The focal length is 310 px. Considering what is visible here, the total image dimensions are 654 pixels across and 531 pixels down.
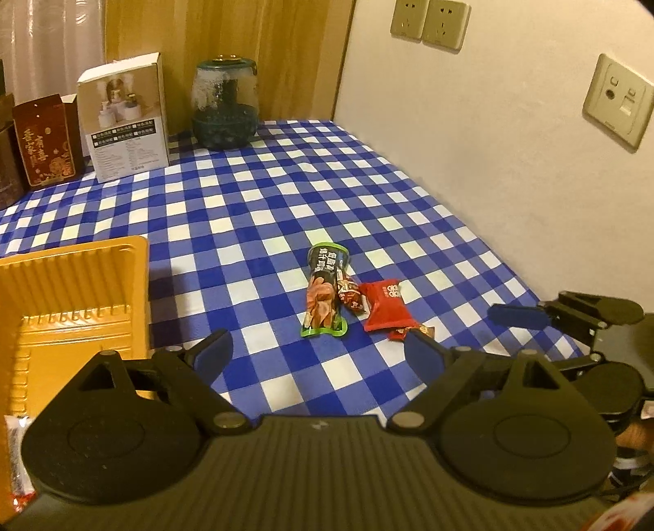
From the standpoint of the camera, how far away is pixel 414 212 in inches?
17.65

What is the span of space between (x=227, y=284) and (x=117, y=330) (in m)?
0.125

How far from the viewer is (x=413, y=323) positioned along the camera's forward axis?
274 mm

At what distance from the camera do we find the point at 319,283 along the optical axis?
29.0 centimetres

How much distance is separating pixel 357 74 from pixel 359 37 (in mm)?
90

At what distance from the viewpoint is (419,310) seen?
311 mm

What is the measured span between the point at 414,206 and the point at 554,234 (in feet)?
0.734

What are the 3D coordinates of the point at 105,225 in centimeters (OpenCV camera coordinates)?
(-28.8, -4.4, 34.0)

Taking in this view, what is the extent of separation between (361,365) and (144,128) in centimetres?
45.1

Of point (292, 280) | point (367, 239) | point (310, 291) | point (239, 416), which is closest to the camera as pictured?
point (239, 416)

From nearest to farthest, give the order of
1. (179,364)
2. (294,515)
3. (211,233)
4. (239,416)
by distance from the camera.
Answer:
(294,515) < (239,416) < (179,364) < (211,233)

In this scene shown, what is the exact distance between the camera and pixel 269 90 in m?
0.584

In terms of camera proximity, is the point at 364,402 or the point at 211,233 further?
the point at 211,233

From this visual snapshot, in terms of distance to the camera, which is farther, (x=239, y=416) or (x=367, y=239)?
(x=367, y=239)

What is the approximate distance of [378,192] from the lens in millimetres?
477

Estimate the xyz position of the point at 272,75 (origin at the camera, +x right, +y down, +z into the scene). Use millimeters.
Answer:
(-97, -389, 562)

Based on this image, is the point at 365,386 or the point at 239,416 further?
the point at 365,386

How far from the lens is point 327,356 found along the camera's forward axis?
0.260m

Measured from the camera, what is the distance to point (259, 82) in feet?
1.835

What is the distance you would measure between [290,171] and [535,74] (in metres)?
0.406

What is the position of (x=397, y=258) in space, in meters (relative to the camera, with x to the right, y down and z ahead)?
(0.098, 0.000, 0.367)

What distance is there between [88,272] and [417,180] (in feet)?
1.709

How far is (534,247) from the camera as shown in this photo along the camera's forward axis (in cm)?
34.4
